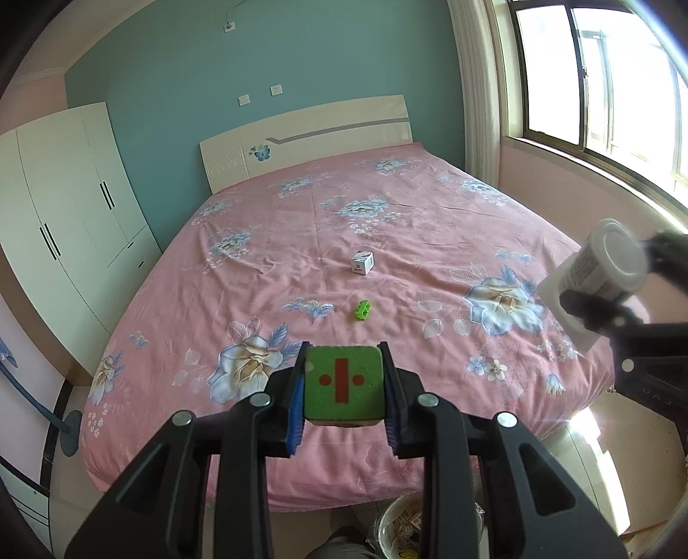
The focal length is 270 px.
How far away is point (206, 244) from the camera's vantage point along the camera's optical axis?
1161mm

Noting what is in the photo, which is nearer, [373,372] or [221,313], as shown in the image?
[373,372]

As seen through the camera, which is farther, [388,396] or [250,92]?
[250,92]

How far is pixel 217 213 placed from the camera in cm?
149.8

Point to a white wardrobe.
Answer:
[73, 232]

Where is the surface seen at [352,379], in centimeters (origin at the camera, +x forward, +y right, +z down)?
(9.2, 0.2, 3.5)

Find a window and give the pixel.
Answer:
(602, 86)

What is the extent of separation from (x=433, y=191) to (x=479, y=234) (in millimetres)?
442

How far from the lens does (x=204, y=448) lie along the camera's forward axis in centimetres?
6.2

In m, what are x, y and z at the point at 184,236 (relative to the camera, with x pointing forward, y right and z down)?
(1.315, -0.953, -0.289)

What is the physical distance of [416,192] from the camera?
3.784 feet

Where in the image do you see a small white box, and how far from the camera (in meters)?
[362, 262], 0.723 meters

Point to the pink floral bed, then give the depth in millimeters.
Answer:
(259, 267), 859 millimeters

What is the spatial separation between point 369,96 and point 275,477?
240.7 cm

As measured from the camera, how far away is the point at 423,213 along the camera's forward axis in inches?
38.55

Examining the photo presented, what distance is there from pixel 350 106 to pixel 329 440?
2.228 meters

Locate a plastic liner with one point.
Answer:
(400, 525)

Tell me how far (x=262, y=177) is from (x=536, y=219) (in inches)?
75.97

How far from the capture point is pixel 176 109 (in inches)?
60.75

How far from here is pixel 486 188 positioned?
1.095 meters

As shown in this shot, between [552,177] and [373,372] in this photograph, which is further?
[552,177]

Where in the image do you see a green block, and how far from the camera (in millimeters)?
(344, 383), 92 millimeters

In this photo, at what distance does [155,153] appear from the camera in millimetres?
1728
